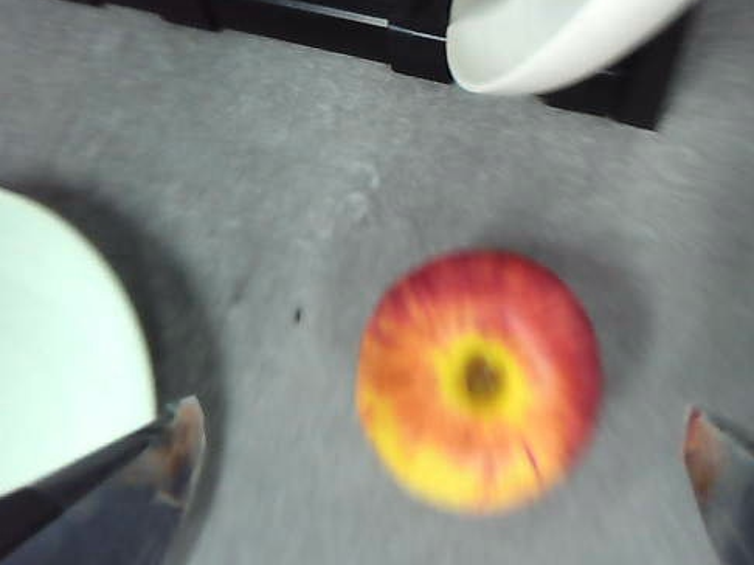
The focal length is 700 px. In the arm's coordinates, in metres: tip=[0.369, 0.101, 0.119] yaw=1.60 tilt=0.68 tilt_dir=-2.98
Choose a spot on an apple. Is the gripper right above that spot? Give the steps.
Apple: at (480, 381)
Where the gripper would land: (462, 444)
Gap right in the picture ≈ 0.004 m
Gap up in the picture ≈ 0.017 m
Picture right, in the arm's axes = (cos(yaw), sin(yaw)) = (cos(1.60), sin(1.60)) = (-0.029, 1.000)
Picture up, in the arm's axes = (-sin(yaw), cos(yaw)) = (-1.000, -0.029)
Move = gap right × picture right + gap up × picture up = 0.004 × (-0.029, 1.000) + 0.017 × (-1.000, -0.029) = (-0.017, 0.004) m
Goal = tip + move = (0.369, 0.101) + (-0.017, 0.004) = (0.352, 0.105) m
Distance to move = √((-0.017)² + 0.004²) = 0.017 m
Lined up (within 0.02 m)? 0.017 < 0.02, so yes
